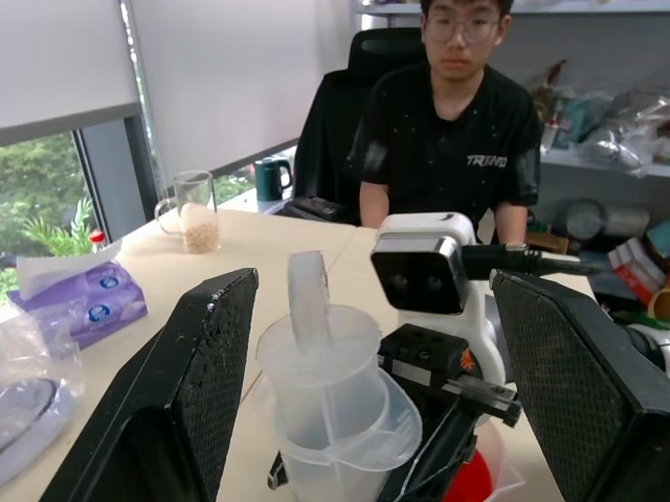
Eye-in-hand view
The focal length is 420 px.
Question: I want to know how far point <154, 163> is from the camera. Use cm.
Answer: 98 centimeters

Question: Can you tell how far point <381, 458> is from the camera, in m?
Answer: 0.13 meters

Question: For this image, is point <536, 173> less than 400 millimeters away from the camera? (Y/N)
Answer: N

